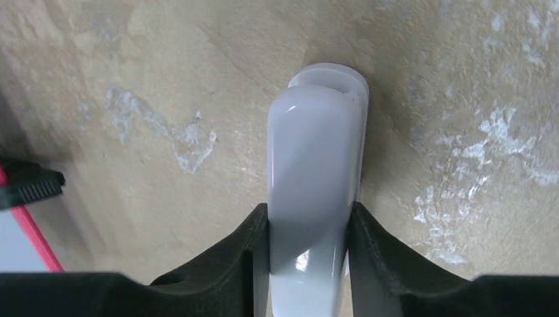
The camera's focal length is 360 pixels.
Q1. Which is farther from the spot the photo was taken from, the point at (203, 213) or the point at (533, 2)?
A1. The point at (203, 213).

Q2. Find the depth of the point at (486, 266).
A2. Approx. 6.0 inches.

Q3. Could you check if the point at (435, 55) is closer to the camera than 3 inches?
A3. No.

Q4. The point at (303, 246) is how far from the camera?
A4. Approx. 5.0 inches.

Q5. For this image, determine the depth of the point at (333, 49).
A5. Approx. 5.2 inches.

